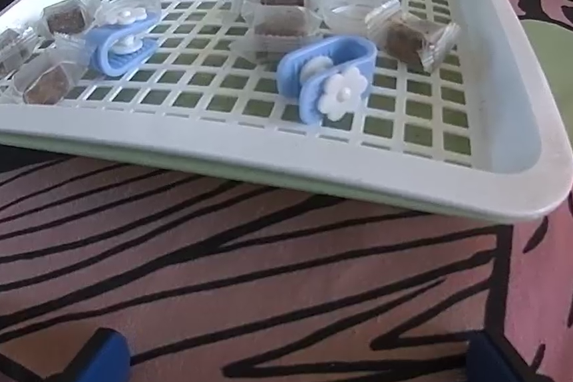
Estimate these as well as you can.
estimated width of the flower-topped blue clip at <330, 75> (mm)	37
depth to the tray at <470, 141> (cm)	15
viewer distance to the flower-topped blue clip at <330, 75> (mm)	138
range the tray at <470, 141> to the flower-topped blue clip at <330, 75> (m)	0.06
